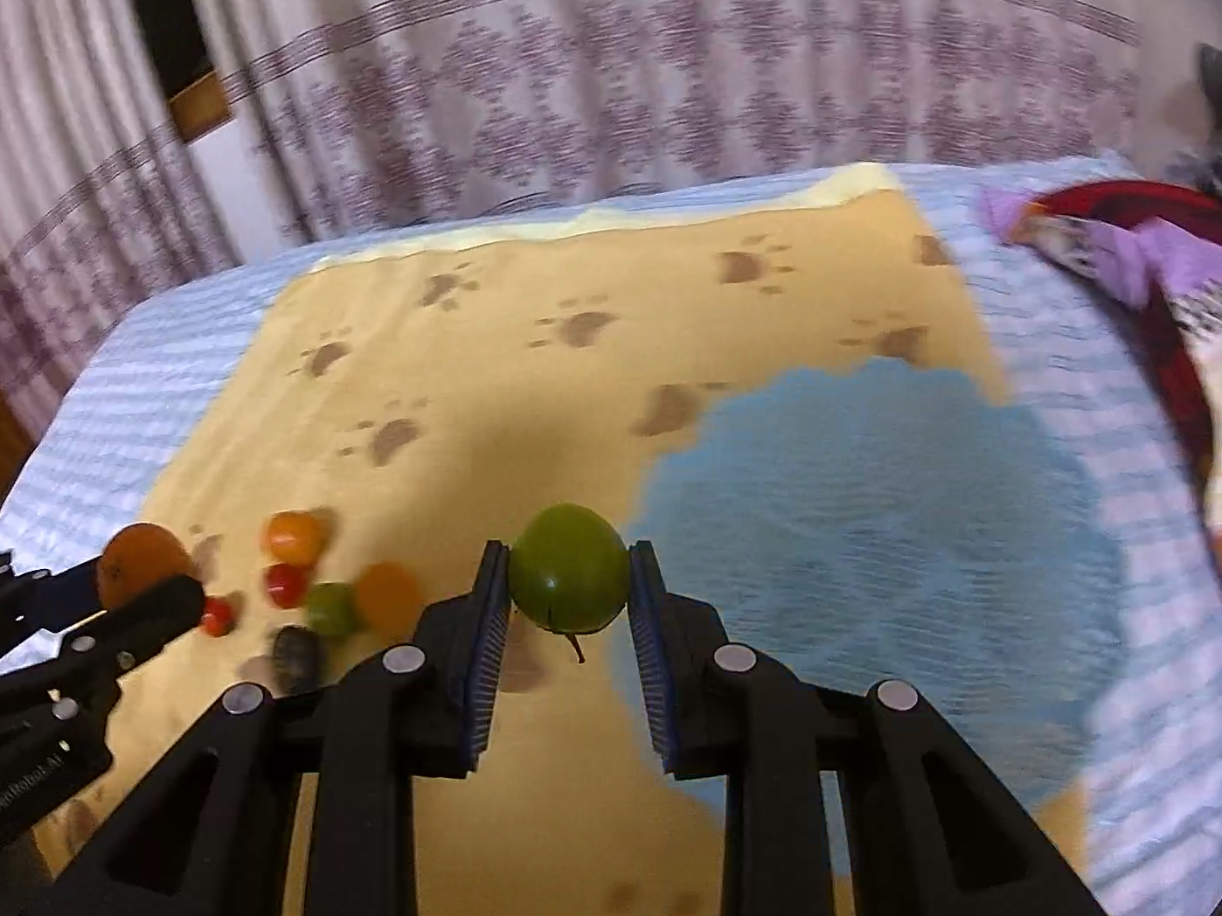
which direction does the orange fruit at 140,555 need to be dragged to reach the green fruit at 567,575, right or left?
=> Right
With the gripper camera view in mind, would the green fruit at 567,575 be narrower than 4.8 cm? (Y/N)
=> Y
